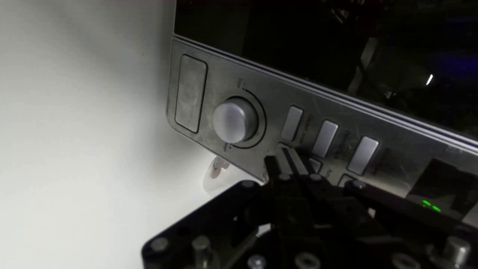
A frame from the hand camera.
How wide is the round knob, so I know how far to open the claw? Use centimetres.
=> Around 3.0cm across.
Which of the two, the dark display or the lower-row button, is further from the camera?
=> The lower-row button, I'd say.
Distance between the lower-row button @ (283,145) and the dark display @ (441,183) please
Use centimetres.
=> About 7.9cm apart.
